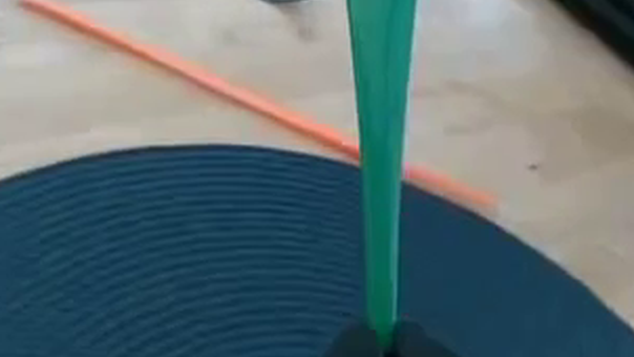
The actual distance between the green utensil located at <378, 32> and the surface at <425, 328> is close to 20.2 cm.
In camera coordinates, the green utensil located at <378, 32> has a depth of 9.6 cm.
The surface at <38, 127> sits 28.8 cm from the camera.
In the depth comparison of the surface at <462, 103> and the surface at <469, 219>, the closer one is the surface at <469, 219>.
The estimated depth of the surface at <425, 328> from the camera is 27.7 cm.
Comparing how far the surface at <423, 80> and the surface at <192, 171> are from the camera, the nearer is the surface at <192, 171>.
